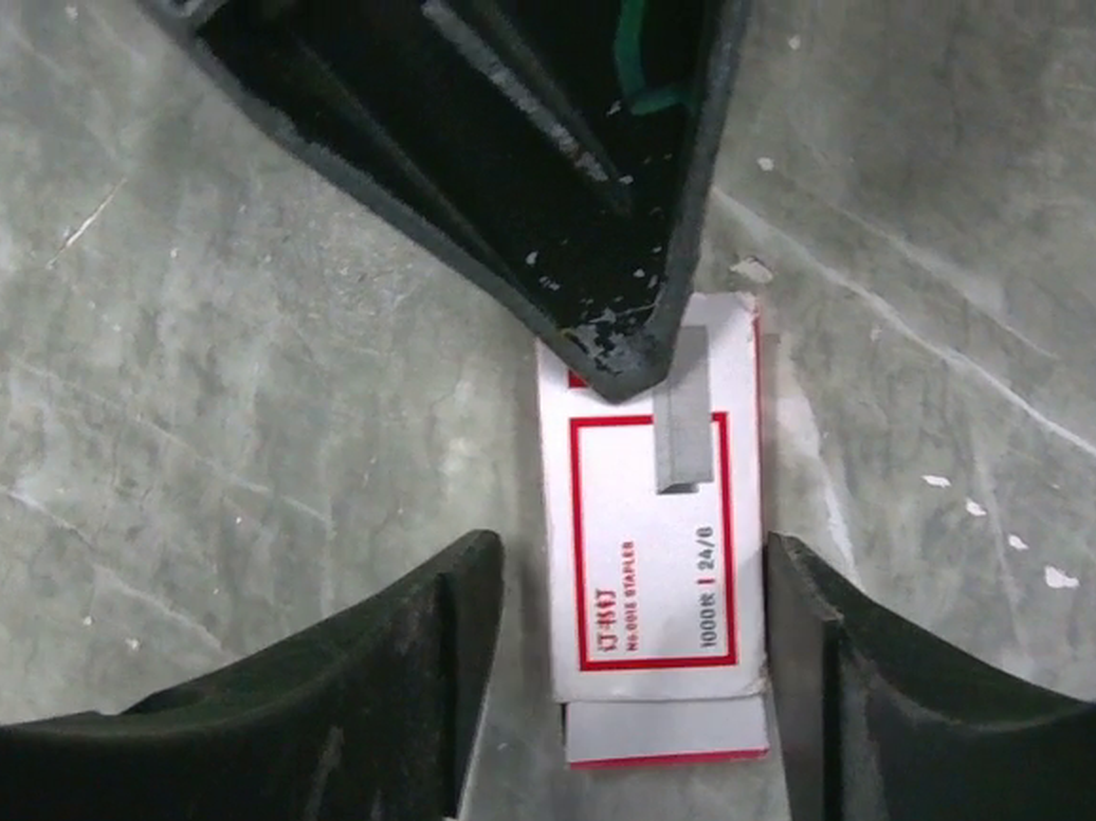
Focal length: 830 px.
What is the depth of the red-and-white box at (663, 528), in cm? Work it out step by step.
True span ≈ 3.6 cm
Edge pixels: (548, 531), (758, 526)
Apparent span = √((758 - 548)² + (531 - 526)²) = 210 px
Distance from the camera = focal length · true span / apparent span = 830 · 3.6 / 210 = 14.2 cm
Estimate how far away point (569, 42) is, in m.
0.10
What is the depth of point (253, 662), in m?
0.09
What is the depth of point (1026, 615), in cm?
15.6
